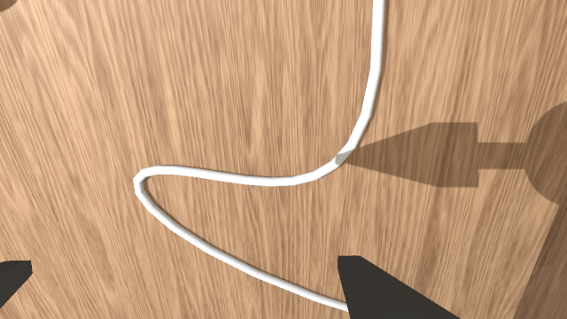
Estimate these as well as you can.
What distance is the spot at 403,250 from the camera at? 31.8 cm.
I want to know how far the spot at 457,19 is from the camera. 22.7 cm.
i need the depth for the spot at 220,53 24.0 cm.
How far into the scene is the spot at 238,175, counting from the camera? 28.0 cm.
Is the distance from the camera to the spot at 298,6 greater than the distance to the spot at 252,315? No.
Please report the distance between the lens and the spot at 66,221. 31.2 cm.
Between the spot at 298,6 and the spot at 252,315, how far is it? 28.1 cm.
